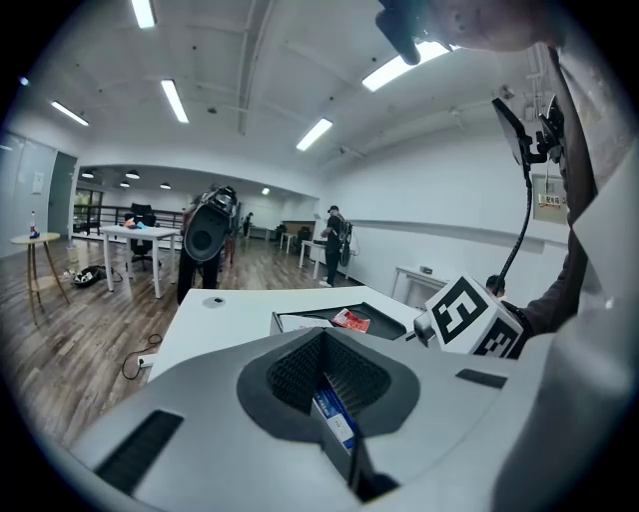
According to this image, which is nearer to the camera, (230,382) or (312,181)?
(230,382)

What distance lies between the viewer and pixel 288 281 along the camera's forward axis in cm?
273.0

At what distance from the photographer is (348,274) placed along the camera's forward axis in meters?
3.544

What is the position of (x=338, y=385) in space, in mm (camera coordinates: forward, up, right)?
(78, -84, 11)

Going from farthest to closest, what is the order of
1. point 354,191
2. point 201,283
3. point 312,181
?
1. point 312,181
2. point 354,191
3. point 201,283

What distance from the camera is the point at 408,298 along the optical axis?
2199mm

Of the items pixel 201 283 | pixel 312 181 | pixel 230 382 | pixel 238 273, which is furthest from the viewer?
pixel 312 181

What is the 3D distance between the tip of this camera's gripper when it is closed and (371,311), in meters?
0.280

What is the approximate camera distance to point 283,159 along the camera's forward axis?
3691 millimetres

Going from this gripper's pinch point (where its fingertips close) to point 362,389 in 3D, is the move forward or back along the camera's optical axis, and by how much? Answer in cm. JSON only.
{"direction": "back", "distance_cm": 5.0}

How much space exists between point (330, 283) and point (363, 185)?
7.439ft

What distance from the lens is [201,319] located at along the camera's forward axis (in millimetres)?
283

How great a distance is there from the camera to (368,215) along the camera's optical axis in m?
3.036

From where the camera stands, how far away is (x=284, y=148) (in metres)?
3.603

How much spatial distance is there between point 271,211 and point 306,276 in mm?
3445

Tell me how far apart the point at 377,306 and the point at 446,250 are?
77.79 inches

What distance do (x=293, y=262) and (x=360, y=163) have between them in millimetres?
3134

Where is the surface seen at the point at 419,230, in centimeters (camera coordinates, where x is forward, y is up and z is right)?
(214.8, 37.0, 155.5)

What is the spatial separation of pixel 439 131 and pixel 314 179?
3.353 meters

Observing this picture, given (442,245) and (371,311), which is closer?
(371,311)

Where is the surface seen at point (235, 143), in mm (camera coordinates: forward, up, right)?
(3023, 2798, -2200)

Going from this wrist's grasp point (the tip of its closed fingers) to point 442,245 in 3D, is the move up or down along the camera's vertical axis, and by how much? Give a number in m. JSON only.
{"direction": "up", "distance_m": 0.171}

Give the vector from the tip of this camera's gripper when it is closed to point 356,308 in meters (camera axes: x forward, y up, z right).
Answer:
(0.248, -0.082, 0.079)

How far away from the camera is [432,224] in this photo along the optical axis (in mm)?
1940

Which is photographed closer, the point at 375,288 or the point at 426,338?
the point at 426,338

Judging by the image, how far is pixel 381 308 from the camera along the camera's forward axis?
546mm

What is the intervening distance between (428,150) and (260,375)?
3.083 metres
